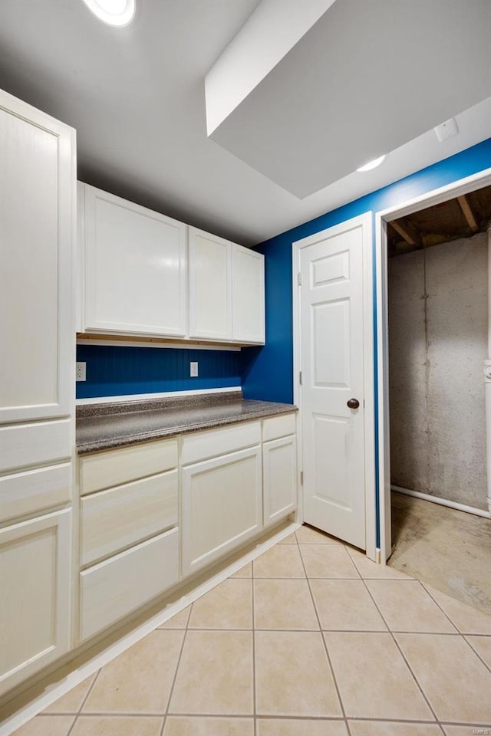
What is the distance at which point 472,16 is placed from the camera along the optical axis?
2.32ft

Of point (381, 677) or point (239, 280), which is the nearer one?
point (381, 677)

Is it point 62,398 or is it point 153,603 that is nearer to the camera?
point 62,398

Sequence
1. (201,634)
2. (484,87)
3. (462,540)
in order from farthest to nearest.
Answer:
(462,540) → (201,634) → (484,87)

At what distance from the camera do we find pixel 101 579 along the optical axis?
1.19 meters

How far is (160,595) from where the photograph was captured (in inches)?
56.9

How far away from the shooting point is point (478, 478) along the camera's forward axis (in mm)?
2295

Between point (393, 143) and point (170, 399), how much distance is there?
1887 millimetres

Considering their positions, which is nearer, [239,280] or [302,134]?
[302,134]

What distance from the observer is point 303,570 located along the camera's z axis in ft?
5.58

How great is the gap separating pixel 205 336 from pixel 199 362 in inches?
16.0

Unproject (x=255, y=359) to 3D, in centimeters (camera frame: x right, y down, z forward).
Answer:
(9, -8, 255)

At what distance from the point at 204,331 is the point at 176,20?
139 centimetres

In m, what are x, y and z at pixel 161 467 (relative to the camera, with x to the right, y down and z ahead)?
(-0.41, 0.49, 1.40)

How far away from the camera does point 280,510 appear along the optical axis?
2.03 m

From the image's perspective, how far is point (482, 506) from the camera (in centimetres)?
227

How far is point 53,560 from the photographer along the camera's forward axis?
3.48 ft

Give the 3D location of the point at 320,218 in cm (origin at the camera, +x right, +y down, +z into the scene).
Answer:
(54, -108, 206)

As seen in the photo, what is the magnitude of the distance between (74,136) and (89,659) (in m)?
2.13

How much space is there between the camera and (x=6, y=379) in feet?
3.14

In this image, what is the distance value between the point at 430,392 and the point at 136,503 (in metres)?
2.53

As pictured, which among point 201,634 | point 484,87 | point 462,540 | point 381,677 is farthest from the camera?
point 462,540

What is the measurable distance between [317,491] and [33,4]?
2.61 meters
